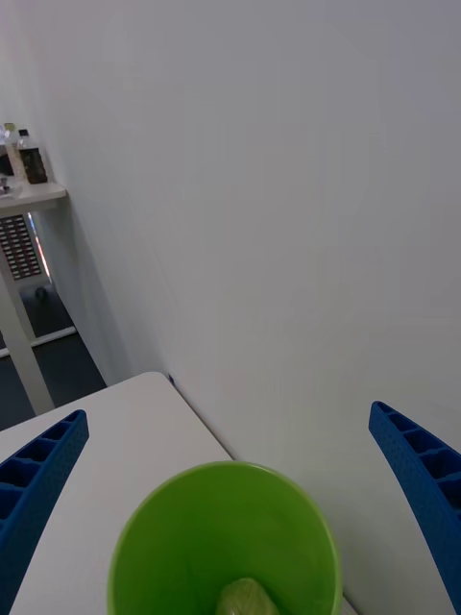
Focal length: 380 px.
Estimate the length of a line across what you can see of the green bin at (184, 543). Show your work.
True size ≈ 16.1 cm
Edges: (119, 538), (332, 538)
Apparent size = 332 − 119 = 213 px
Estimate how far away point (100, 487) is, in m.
0.58
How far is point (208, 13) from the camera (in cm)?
33.6
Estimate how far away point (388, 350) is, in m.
0.28
